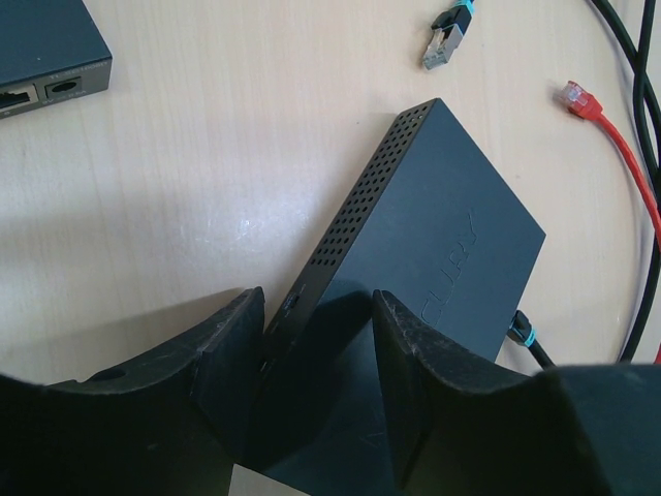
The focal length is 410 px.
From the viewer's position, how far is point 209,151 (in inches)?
5.65

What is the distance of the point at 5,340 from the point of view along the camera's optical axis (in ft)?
0.37

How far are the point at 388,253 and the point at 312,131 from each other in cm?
6.0

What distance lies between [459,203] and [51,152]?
147 mm

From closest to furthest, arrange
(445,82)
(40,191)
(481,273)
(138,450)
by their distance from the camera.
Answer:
1. (138,450)
2. (40,191)
3. (481,273)
4. (445,82)

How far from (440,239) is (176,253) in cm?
10.1

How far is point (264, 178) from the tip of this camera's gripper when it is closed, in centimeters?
5.0

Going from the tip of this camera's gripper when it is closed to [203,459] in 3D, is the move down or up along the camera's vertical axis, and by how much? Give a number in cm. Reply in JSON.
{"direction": "down", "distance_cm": 2.7}

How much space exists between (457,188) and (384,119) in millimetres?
47

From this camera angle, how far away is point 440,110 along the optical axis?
16.9 cm

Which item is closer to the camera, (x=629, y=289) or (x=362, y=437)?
(x=362, y=437)

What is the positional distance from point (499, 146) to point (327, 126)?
11.4 cm

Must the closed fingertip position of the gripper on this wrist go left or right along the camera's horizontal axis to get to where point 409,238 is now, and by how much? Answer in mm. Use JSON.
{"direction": "right", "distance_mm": 35}

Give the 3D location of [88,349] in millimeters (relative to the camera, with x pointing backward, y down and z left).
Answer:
(-124, 30, 76)

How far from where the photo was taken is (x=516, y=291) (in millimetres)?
192

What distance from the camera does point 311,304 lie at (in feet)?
0.45

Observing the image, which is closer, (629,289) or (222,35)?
(222,35)

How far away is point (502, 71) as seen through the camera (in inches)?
9.10

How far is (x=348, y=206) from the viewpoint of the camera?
6.55 inches

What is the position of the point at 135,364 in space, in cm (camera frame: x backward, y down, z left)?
(-8.2, 2.2, 4.0)

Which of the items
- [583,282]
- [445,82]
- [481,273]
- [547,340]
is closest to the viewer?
[481,273]

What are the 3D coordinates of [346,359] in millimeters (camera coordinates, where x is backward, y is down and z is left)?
(-139, 36, -4)

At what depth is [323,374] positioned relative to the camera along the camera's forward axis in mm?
134

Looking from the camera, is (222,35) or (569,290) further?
(569,290)

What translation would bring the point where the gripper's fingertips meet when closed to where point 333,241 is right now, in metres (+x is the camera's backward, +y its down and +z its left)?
(-0.009, -0.021, -0.006)

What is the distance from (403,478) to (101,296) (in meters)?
0.10

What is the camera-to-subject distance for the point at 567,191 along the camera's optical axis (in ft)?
0.88
